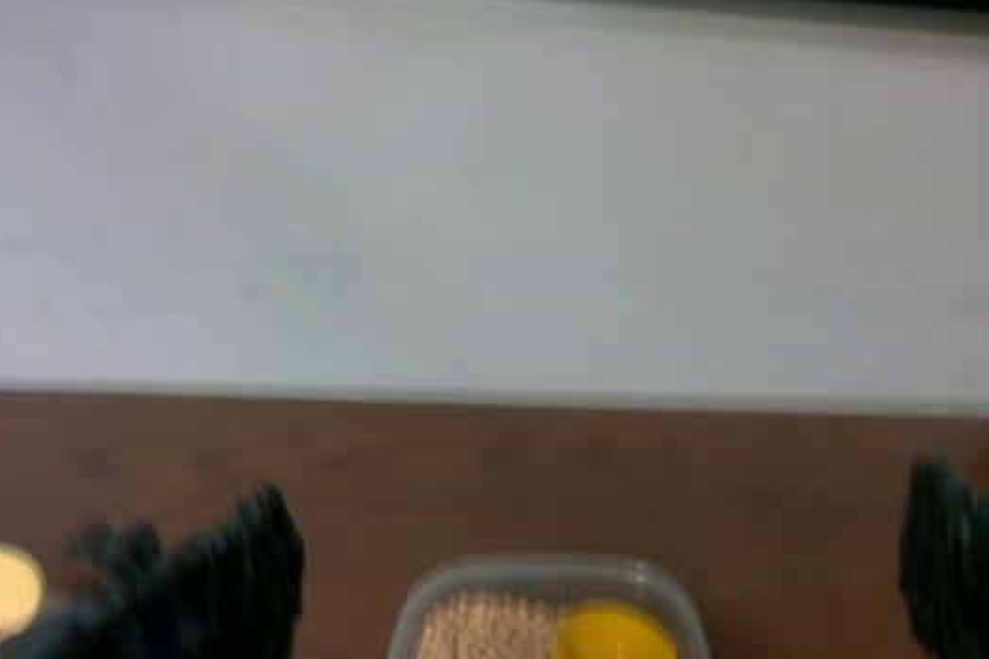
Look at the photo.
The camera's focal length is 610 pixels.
How far should the hand move laterally to line up with the bright yellow scoop at (610, 629)? [m] Number only. Count left as positive.
Answer: -0.015
Would the bright yellow scoop at (610, 629) remain out ahead of the end effector after it moves 0.08 meters forward?
Answer: yep
